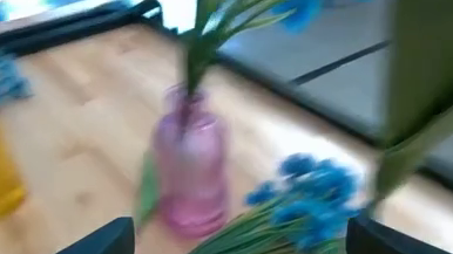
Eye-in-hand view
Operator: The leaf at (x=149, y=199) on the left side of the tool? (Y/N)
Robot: Y
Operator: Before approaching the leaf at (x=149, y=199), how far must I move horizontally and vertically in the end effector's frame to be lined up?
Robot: 7 cm to the left, 9 cm down
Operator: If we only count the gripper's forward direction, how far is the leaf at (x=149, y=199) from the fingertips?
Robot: approximately 23 cm
